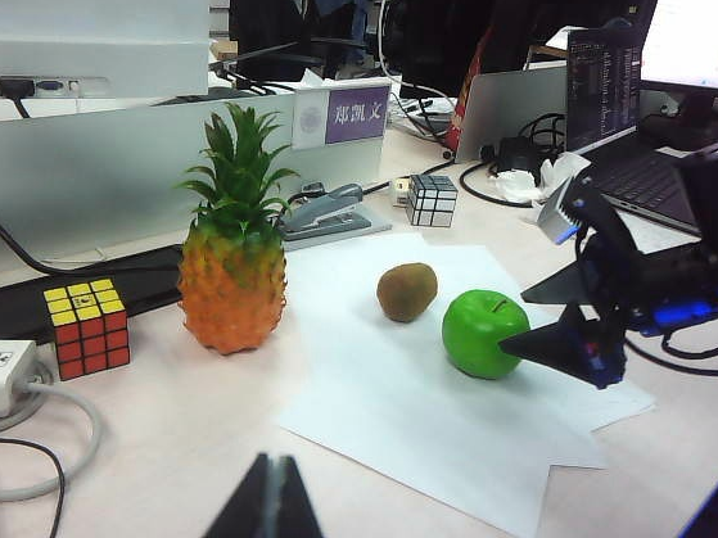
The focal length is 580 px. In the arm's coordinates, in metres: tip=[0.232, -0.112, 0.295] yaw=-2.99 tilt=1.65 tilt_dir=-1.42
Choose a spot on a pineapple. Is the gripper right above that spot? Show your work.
Pineapple: pixel (231, 284)
Spot straight below the gripper: below the picture
Offset right in the picture ≈ -0.075 m
Offset up in the picture ≈ 0.370 m
Picture right, in the arm's axes = (cos(yaw), sin(yaw)) = (cos(-2.99), sin(-2.99)) = (-0.989, -0.151)
Picture up, in the arm's axes = (-sin(yaw), cos(yaw)) = (0.151, -0.989)
Move = offset right × picture right + offset up × picture up = -0.075 × (-0.989, -0.151) + 0.370 × (0.151, -0.989) = (0.130, -0.355) m
Goal = tip + move = (0.232, -0.112) + (0.130, -0.355) = (0.362, -0.467) m
Distance to move = √(0.130² + (-0.355)²) = 0.378 m
Lined up (within 0.02 m)? 0.378 ≥ 0.02, so no
